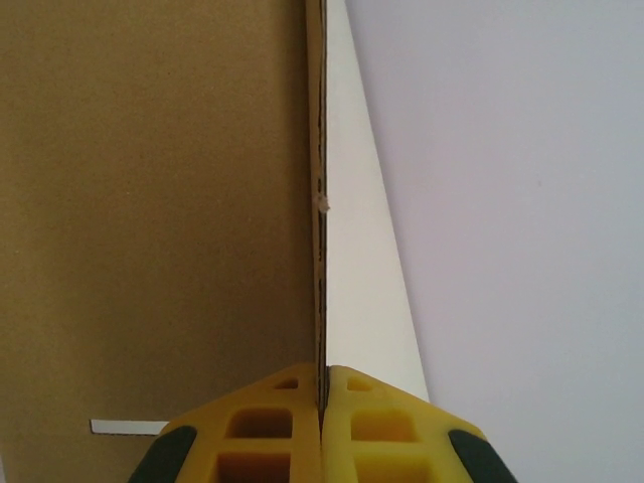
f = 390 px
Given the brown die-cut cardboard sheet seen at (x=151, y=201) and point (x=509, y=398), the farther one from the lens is point (x=509, y=398).
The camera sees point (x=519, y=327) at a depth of 46.3 cm.
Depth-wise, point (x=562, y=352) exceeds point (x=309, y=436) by 38.4 cm.
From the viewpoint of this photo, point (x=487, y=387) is 51.2 cm away.
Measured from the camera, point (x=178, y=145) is 11.1 cm away.
